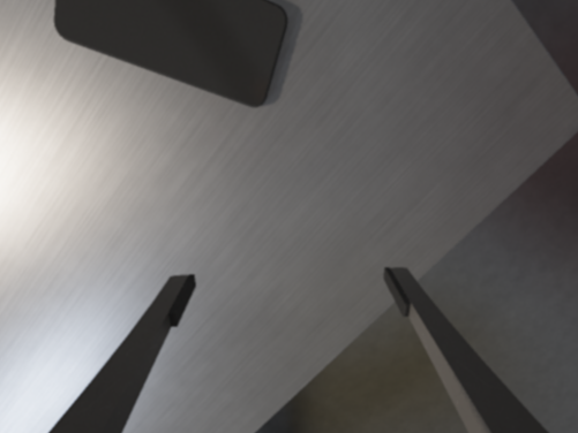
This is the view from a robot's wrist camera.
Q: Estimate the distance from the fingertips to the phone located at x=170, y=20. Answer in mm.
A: 199 millimetres
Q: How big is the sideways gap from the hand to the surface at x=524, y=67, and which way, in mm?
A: right: 189 millimetres
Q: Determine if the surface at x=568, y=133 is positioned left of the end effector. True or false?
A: false
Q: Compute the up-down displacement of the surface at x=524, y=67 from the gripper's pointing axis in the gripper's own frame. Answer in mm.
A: up: 85 millimetres
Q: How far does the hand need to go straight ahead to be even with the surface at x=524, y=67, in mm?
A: 163 millimetres
